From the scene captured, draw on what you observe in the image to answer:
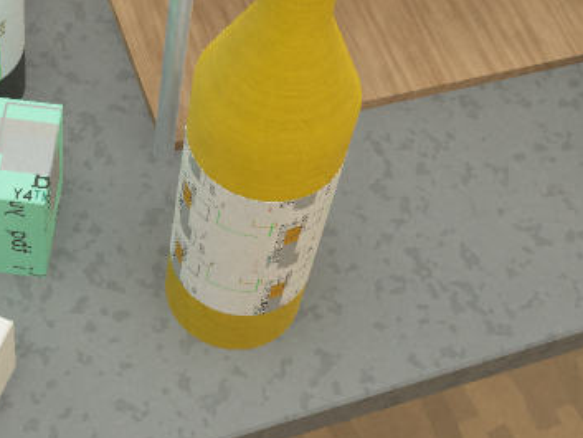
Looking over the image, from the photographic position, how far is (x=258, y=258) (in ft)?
2.12

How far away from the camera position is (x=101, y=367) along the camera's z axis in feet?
2.33

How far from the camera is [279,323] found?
0.72 m

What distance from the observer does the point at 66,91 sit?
2.633ft

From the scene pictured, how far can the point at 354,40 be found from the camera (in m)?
0.84

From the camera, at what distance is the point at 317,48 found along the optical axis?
547mm

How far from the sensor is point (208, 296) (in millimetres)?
686

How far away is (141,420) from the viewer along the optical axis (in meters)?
0.70
